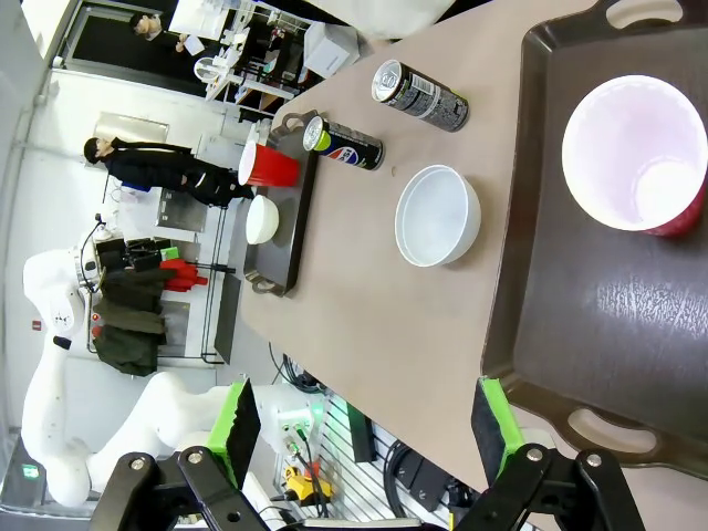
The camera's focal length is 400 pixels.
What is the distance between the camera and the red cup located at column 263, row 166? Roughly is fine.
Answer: ~0.76 m
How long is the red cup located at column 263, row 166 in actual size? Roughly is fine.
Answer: ~0.12 m
